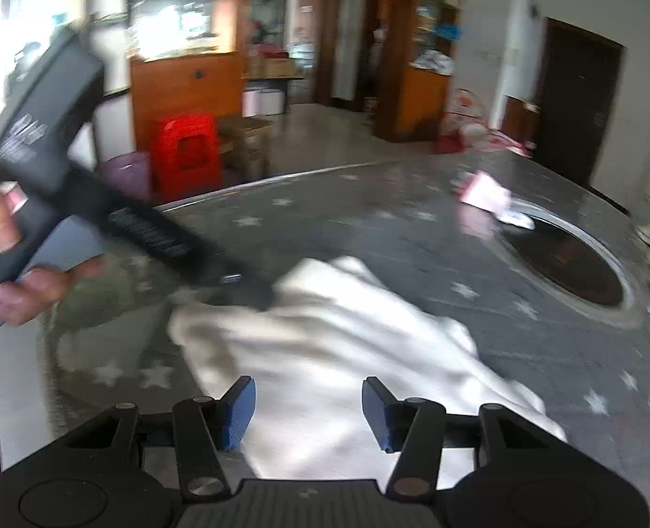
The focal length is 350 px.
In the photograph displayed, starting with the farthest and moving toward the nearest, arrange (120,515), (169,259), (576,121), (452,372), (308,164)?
(576,121) → (308,164) → (452,372) → (169,259) → (120,515)

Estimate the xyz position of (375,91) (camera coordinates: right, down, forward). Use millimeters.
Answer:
(635, -2153, 3947)

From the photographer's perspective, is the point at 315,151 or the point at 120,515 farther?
the point at 315,151

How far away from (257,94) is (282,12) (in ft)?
5.293

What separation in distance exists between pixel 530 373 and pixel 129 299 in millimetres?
335

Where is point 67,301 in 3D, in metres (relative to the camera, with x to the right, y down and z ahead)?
(-0.226, 0.027, 0.246)

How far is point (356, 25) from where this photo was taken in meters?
3.932

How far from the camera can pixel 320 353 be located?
0.208m

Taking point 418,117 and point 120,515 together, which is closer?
point 120,515

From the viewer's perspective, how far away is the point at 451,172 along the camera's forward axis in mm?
627

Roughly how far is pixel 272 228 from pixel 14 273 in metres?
0.263

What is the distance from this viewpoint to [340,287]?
262mm

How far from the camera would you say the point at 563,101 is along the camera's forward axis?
127.32 inches

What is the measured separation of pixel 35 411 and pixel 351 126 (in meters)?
4.067

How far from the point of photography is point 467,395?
7.83 inches

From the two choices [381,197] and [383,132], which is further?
[383,132]

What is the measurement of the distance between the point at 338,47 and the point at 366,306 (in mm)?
5070

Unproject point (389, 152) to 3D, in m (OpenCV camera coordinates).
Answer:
(0.611, -1.058, 3.144)

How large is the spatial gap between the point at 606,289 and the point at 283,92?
420.3cm

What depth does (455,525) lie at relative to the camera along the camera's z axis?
4.0 centimetres

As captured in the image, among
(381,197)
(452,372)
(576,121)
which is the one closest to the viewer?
(452,372)

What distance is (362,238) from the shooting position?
373 mm

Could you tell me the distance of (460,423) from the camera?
0.081 meters
